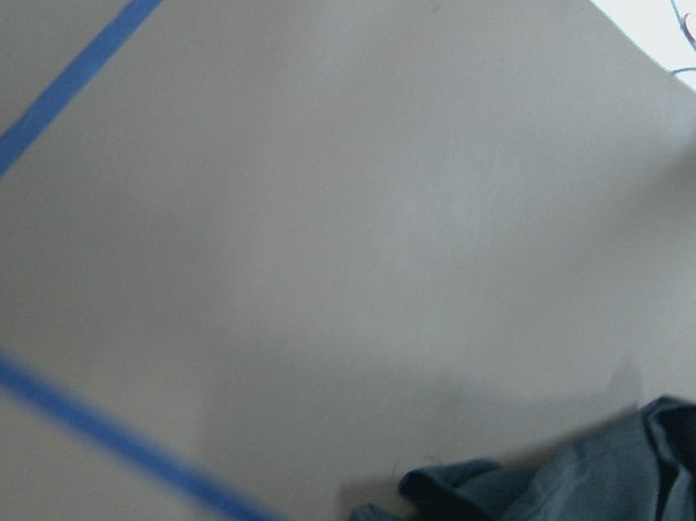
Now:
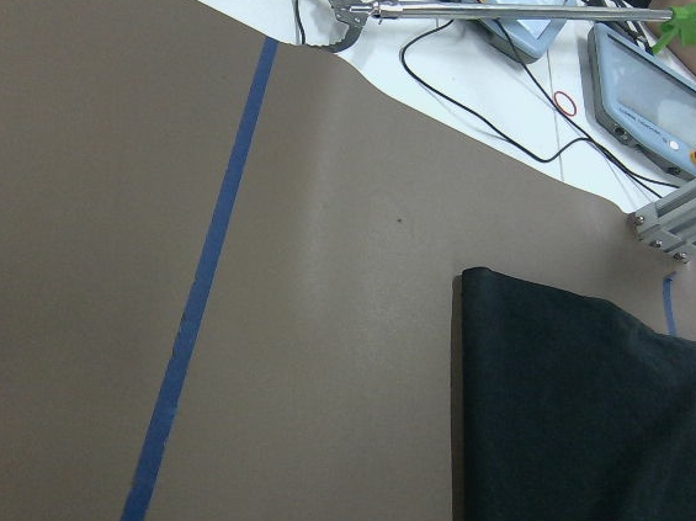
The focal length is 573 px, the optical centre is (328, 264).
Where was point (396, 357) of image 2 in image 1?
[374, 140]
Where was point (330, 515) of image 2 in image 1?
[234, 251]
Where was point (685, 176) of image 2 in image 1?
out of view
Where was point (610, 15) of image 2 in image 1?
out of view
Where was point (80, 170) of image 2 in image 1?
out of view
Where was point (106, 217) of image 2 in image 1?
out of view
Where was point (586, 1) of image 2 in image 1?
out of view
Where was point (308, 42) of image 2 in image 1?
out of view
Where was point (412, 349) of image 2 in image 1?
[397, 141]
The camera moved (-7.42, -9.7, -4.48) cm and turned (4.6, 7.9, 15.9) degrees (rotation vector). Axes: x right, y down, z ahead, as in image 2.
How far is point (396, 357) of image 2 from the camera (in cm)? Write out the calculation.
Same point in image 1: (374, 140)
Lens distortion: small
Without the rotation = (374, 140) rotated by (-4.6, -7.9, -15.9) degrees = (267, 190)
Disparity in y = 190 - 357 = -167 px
Pixels from centre = 190 - 264 = -74 px
Depth = (focal length * move down - pixels from centre * move ahead) / disparity = (573 * (-9.7) - (-74) * (-4.48)) / (-167) = (-5558.1 - 331.52) / (-167) = -5889.62 / (-167) = 35.3 cm
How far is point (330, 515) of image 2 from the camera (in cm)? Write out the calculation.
Same point in image 1: (234, 251)
Lens distortion: small
Without the rotation = (234, 251) rotated by (-4.6, -7.9, -15.9) degrees = (158, 335)
Disparity in y = 335 - 515 = -180 px
Pixels from centre = 335 - 264 = 71 px
Depth = (focal length * move down - pixels from centre * move ahead) / disparity = (573 * (-9.7) - 71 * (-4.48)) / (-180) = (-5558.1 - (-318.08)) / (-180) = -5240.02 / (-180) = 29.1 cm
